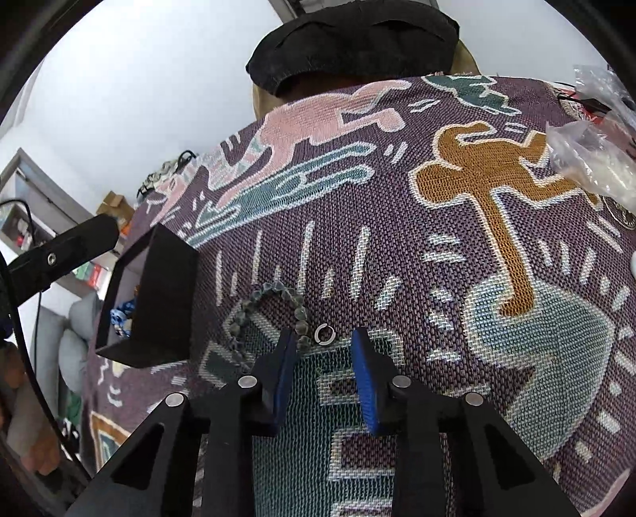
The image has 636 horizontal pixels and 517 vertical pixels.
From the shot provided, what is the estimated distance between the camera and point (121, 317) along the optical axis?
0.175 m

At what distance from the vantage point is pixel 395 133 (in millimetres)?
208

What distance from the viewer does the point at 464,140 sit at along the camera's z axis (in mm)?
169

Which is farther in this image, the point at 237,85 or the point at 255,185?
the point at 237,85

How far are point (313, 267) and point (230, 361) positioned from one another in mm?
91

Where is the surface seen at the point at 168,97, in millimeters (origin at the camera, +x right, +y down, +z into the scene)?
(-1015, -1171, 1062)

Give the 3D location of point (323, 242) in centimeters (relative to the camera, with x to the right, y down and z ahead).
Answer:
(0.1, -2.2, 17.6)

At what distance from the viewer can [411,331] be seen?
0.407 feet

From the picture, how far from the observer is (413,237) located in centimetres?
15.0

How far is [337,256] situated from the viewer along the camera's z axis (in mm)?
165

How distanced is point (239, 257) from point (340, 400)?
14.5cm

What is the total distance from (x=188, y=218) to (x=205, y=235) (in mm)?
77

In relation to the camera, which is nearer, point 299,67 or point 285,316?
point 285,316

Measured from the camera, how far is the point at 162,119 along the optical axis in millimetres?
1196

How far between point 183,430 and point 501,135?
29.6 centimetres

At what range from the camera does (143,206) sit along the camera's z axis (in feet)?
1.302

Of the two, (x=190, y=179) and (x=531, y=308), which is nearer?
(x=531, y=308)

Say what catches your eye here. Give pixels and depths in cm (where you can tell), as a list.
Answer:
- box (159, 298): 16.7 cm
- small silver ring (325, 333)
